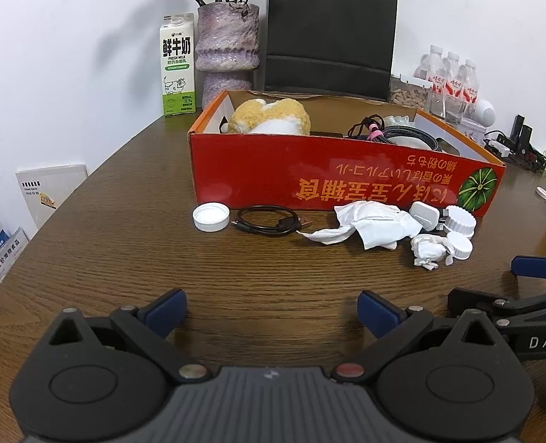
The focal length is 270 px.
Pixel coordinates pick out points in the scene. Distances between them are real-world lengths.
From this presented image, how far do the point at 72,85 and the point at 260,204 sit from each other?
2.486ft

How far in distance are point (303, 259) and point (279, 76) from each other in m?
0.42

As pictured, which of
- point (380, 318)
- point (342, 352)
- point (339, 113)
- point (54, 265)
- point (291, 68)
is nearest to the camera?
point (380, 318)

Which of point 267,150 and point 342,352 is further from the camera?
point 267,150

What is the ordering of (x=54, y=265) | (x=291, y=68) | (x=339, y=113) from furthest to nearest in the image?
(x=291, y=68)
(x=339, y=113)
(x=54, y=265)

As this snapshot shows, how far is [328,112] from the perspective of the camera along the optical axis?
400 millimetres

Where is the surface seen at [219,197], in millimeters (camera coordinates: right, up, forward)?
(-46, 20, 228)

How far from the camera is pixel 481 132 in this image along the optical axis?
0.49m

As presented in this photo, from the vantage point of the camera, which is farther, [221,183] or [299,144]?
[221,183]

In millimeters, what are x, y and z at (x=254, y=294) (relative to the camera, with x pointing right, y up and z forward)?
(-12, -46, 165)

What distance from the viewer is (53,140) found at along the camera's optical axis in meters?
0.64

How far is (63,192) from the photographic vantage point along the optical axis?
0.75 metres

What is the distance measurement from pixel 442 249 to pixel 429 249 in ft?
0.04

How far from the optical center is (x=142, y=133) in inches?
17.01

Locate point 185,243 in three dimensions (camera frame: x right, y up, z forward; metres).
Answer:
(-0.067, -0.017, 0.200)

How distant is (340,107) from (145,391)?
434 millimetres

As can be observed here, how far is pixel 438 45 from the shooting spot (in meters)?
0.49

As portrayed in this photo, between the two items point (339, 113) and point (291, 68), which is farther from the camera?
point (291, 68)

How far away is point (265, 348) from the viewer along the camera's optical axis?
5.30 inches

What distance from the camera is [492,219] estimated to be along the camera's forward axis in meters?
0.25

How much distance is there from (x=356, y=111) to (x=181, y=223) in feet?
1.08

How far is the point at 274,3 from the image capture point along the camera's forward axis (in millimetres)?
390

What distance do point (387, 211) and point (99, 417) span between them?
8.28 inches
